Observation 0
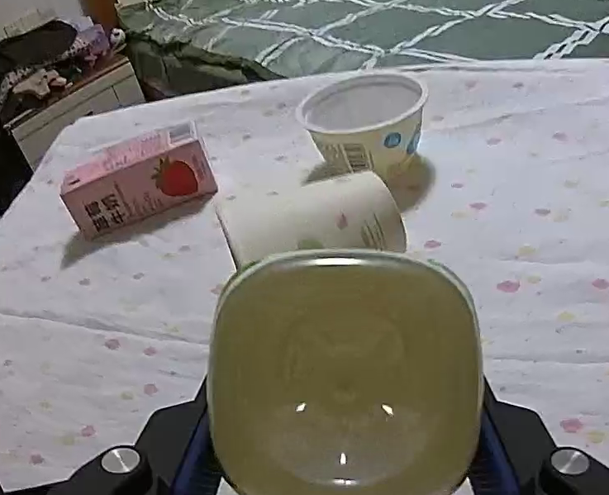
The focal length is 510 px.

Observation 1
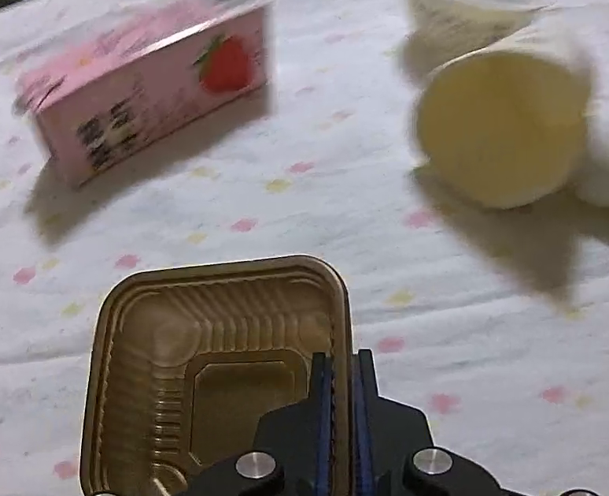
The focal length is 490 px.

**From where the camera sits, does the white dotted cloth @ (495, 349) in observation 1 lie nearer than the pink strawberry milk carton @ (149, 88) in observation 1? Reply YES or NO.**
YES

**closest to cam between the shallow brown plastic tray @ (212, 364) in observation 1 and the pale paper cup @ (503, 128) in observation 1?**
shallow brown plastic tray

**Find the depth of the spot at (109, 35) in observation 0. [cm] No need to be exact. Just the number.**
204

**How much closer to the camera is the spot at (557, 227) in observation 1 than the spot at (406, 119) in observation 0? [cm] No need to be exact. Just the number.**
13

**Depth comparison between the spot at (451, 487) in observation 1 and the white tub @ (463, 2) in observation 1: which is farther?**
white tub @ (463, 2) in observation 1

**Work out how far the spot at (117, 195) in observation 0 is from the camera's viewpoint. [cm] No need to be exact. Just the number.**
38

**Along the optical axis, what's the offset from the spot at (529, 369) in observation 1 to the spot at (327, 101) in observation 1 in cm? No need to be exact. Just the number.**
8

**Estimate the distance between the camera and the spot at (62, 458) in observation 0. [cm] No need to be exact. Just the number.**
24

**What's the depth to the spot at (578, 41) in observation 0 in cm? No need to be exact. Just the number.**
80

